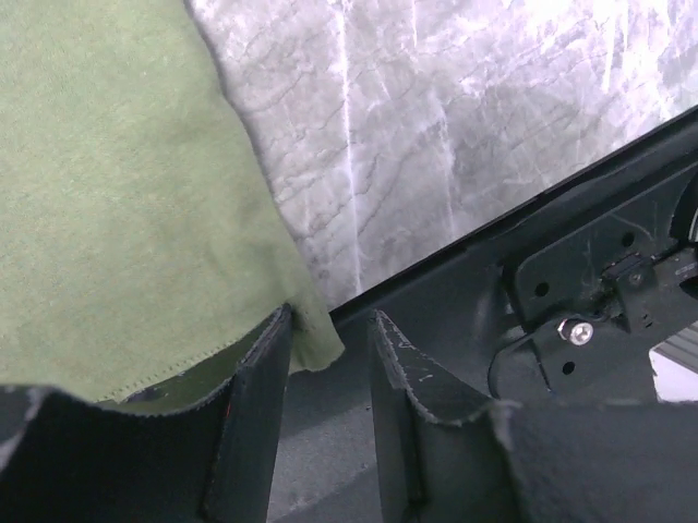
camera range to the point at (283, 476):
171 millimeters.
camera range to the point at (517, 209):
163 millimeters.
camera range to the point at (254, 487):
96 millimeters.
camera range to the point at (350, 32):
133 millimeters.
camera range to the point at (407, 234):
156 millimeters.
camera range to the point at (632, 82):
158 millimeters.
